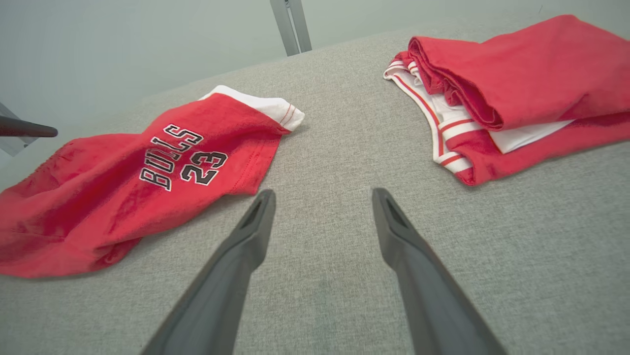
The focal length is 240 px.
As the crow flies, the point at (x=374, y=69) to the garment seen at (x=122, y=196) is 28.9 cm.
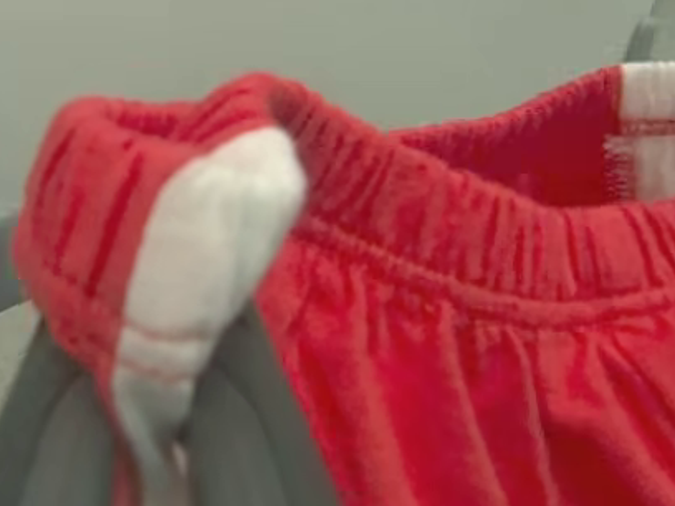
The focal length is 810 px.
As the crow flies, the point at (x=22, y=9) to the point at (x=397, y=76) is 48.9 cm.
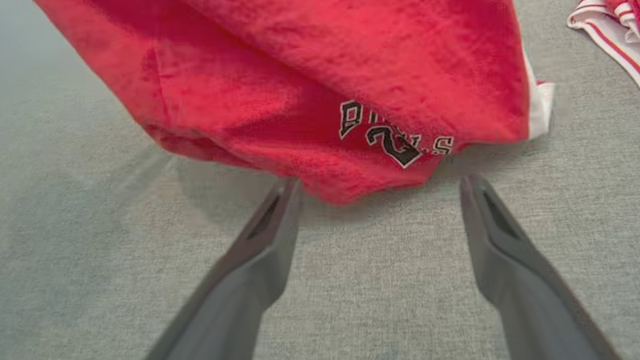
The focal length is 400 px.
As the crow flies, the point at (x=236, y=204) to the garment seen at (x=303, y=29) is 12.3 cm.
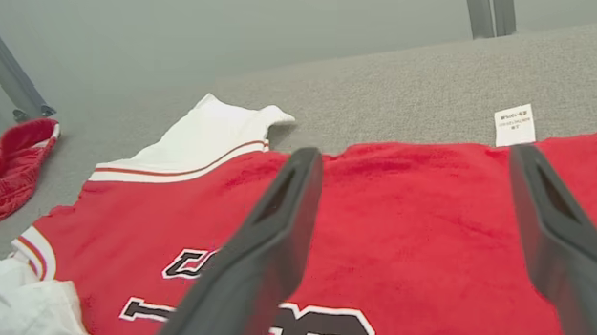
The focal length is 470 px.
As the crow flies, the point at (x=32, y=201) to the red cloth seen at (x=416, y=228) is 36.6 cm.
